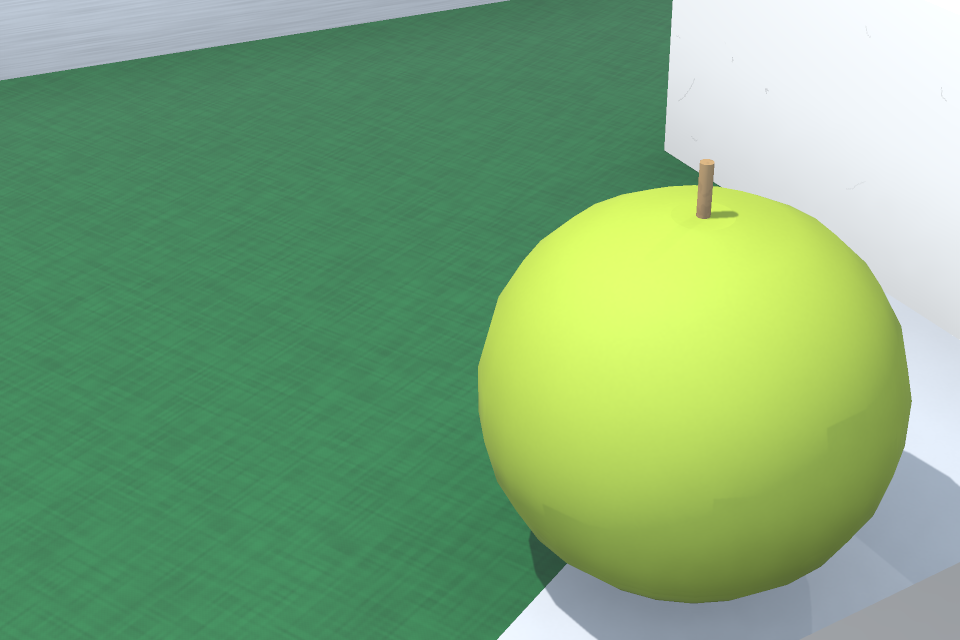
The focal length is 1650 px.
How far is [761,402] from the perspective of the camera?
264 millimetres

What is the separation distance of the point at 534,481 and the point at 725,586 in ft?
0.123

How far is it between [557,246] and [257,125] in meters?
0.225

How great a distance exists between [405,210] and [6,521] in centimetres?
15.5

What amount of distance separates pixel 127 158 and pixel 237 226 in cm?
5.7

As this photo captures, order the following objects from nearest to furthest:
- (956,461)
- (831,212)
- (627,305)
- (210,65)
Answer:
(627,305) → (956,461) → (831,212) → (210,65)

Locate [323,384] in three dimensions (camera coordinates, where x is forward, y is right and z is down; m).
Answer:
(0.371, -0.035, 0.015)

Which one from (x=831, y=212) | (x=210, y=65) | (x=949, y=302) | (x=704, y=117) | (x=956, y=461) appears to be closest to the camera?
(x=956, y=461)

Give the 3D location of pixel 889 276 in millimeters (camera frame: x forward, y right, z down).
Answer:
(402, 100, -11)

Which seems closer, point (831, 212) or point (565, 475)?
point (565, 475)

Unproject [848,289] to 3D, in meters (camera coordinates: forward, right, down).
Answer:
(0.278, 0.062, -0.005)

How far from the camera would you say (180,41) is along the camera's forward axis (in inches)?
21.42

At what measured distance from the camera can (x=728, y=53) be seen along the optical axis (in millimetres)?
437

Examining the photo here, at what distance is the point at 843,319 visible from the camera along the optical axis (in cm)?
27.3

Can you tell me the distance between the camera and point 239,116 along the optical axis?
50.0 centimetres

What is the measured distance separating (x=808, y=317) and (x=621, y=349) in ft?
0.103

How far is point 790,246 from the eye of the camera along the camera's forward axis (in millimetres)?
278

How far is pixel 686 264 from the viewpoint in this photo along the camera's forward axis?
27.3 cm

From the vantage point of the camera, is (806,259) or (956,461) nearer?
(806,259)

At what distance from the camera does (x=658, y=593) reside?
28.6cm

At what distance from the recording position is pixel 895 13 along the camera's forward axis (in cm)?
37.7

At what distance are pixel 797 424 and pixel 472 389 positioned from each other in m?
0.116
